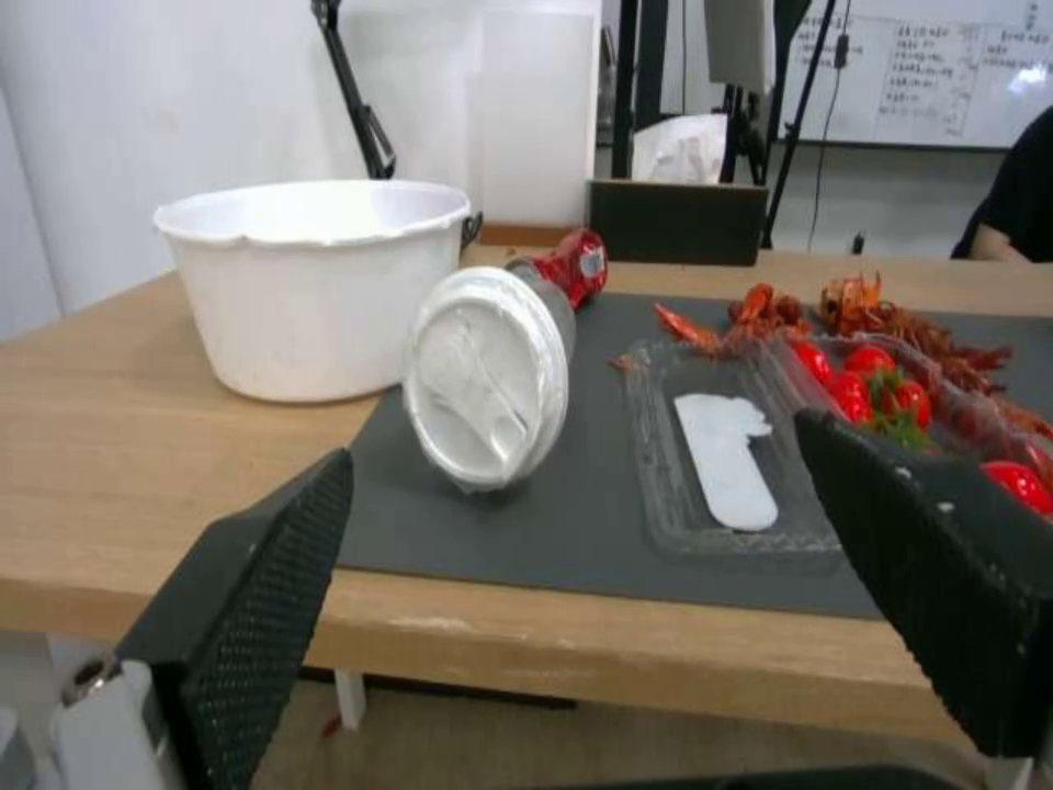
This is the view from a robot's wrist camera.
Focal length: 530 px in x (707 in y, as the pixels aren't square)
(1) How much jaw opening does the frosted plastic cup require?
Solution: approx. 8.3cm
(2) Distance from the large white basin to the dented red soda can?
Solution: approx. 24.9cm
